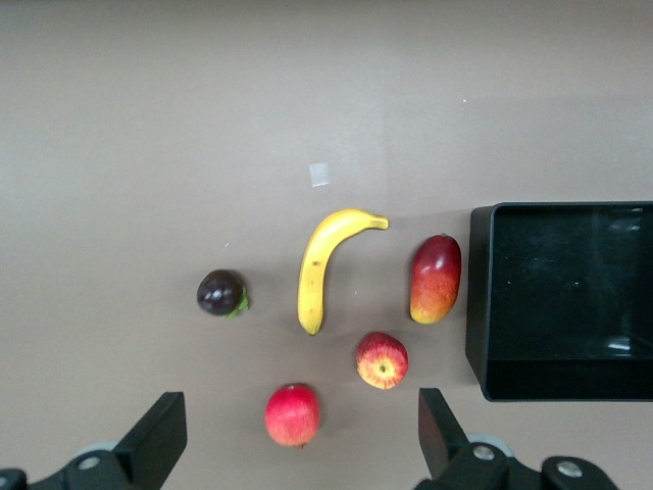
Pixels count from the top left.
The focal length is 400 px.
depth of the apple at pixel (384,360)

51.1 cm

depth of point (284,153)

53.9 cm

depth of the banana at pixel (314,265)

52.1 cm

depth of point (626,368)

54.5 cm

